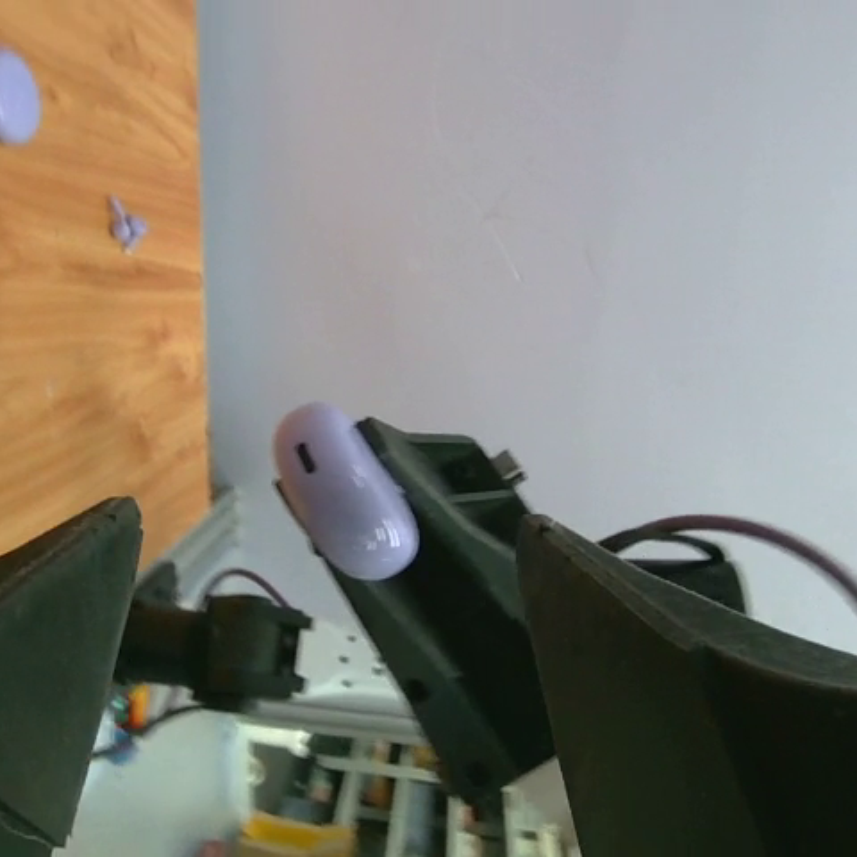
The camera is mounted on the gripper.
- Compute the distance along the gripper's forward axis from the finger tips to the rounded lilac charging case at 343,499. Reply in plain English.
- The approach depth from the fingertips to the rounded lilac charging case at 343,499 is about 0.6 inches.
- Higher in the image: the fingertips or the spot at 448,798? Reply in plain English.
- In the image, the fingertips appear higher than the spot at 448,798.
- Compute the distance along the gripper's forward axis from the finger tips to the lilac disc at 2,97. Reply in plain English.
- The approach depth from the fingertips to the lilac disc at 2,97 is about 11.6 inches.
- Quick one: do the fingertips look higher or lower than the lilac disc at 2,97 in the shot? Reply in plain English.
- In the shot, the fingertips appear lower than the lilac disc at 2,97.
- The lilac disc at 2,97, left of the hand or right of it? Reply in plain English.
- The lilac disc at 2,97 lies to the gripper's left.
